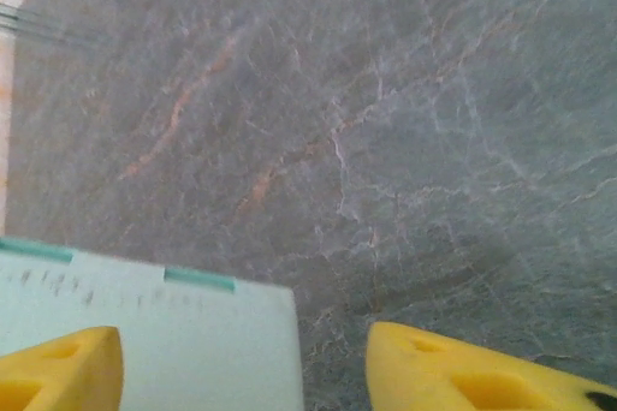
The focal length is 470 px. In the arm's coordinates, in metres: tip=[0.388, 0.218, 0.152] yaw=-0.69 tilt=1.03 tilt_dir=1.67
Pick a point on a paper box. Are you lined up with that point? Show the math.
Paper box: pixel (176, 365)
Spot straight below the gripper: (511, 304)
Gap right in the image ≈ -0.018 m
Gap up in the image ≈ -0.006 m
Image right, in the arm's axes = (cos(yaw), sin(yaw)) = (cos(-0.69), sin(-0.69)) = (0.771, -0.637)
Image up, in the arm's axes = (-sin(yaw), cos(yaw)) = (0.637, 0.771)
Move = gap right * image right + gap up * image up = -0.018 * (0.771, -0.637) + (-0.006) * (0.637, 0.771) = (-0.018, 0.007) m
Target = tip + move = (0.388, 0.218) + (-0.018, 0.007) = (0.370, 0.225) m
Distance to move = sqrt((-0.018)^2 + 0.007^2) = 0.019 m
Lined up (within 0.02 m)? 0.019 < 0.02, so yes
